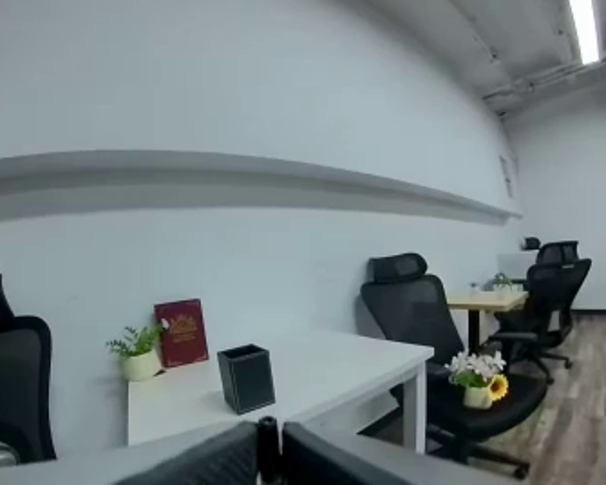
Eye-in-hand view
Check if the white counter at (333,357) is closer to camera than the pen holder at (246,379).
nope
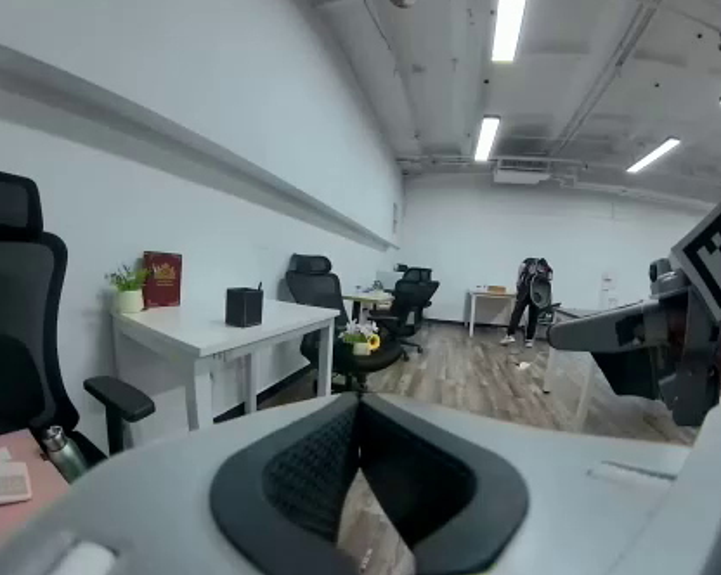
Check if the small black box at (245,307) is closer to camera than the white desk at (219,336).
nope
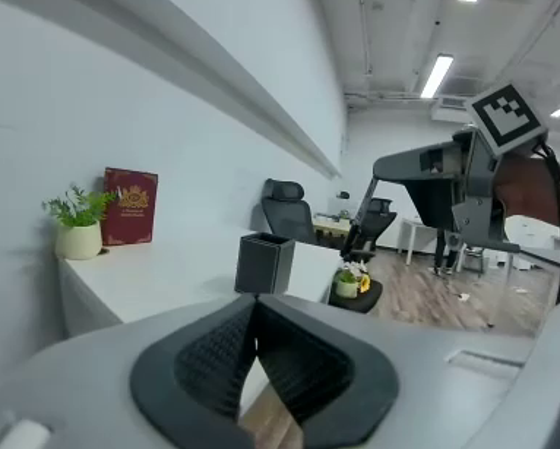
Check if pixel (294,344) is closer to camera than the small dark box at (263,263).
yep
